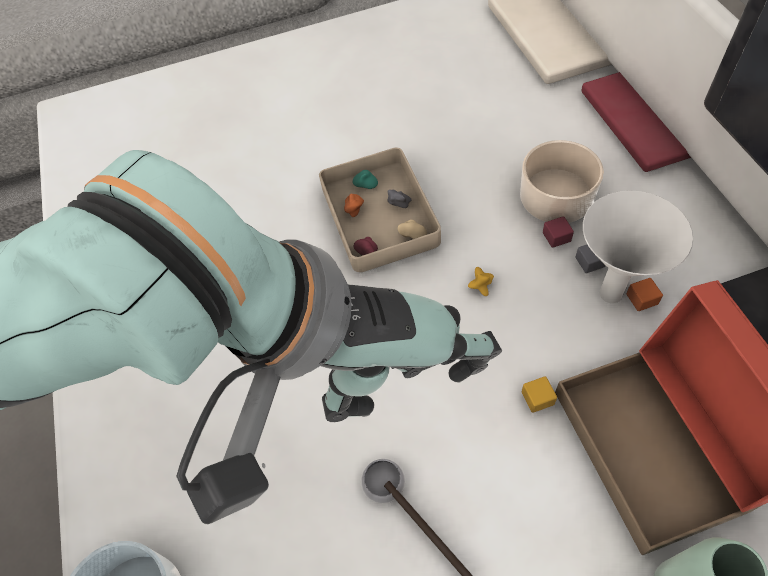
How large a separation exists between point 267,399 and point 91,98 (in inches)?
37.02

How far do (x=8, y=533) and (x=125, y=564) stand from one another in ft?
3.272

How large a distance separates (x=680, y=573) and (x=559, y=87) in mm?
695

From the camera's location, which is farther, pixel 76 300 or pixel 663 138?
pixel 663 138

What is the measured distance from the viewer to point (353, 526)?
0.645 metres

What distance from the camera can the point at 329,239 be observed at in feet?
2.765

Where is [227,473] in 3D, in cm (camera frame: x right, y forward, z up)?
(-6.1, 24.7, -7.2)

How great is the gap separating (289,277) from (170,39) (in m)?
1.398

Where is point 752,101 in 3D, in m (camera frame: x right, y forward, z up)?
(0.372, 0.642, 0.188)

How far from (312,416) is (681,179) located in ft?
1.886

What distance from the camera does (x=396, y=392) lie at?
28.31 inches

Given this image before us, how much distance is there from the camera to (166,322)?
215 mm

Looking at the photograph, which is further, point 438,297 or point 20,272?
point 438,297

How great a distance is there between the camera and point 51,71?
1431 millimetres

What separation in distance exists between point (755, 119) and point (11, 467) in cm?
162.2

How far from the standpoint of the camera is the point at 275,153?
0.935 meters

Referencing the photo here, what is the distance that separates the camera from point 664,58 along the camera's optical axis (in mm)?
834

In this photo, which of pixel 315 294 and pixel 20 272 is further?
pixel 315 294

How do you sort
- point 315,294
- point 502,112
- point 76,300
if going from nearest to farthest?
point 76,300 → point 315,294 → point 502,112

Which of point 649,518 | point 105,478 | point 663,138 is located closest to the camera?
point 649,518

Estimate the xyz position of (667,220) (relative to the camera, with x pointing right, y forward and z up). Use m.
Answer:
(0.303, 0.679, 0.072)

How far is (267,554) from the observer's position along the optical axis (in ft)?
2.092

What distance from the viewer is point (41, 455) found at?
1.500 metres
